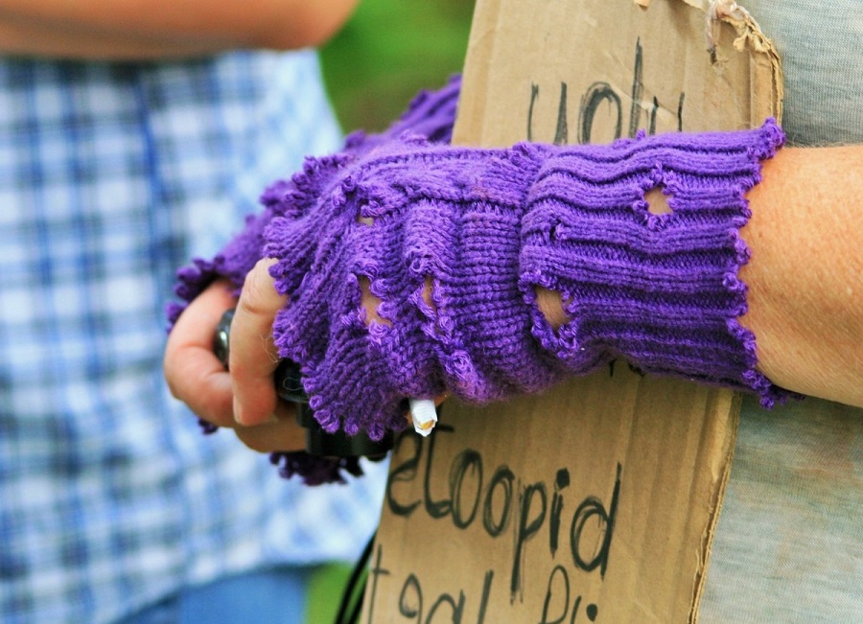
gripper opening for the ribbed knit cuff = 74 mm.
